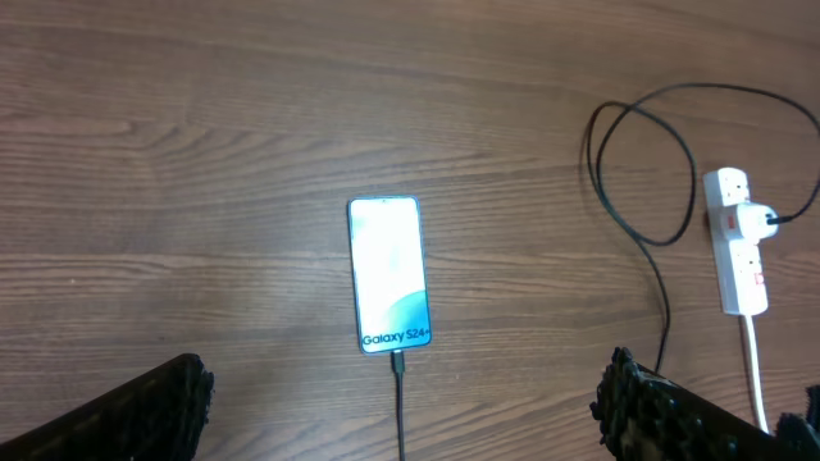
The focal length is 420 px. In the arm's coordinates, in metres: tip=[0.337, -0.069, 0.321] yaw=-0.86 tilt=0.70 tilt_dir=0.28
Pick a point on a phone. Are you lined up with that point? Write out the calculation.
Phone: at (382, 217)
Going straight down, the gripper lands at: (296, 318)
Offset right in the image ≈ 0.081 m
Offset up in the image ≈ 0.105 m
Image right, in the arm's axes = (cos(yaw), sin(yaw)) = (cos(-0.86), sin(-0.86)) = (0.652, -0.758)
Image up, in the arm's axes = (-sin(yaw), cos(yaw)) = (0.758, 0.652)
Move = offset right × image right + offset up × image up = 0.081 × (0.652, -0.758) + 0.105 × (0.758, 0.652) = (0.132, 0.007) m
New position = tip + move = (0.337, -0.069) + (0.132, 0.007) = (0.469, -0.062) m
Distance to move = √(0.132² + 0.007²) = 0.132 m
Lined up (within 0.02 m)? 0.132 ≥ 0.02, so no
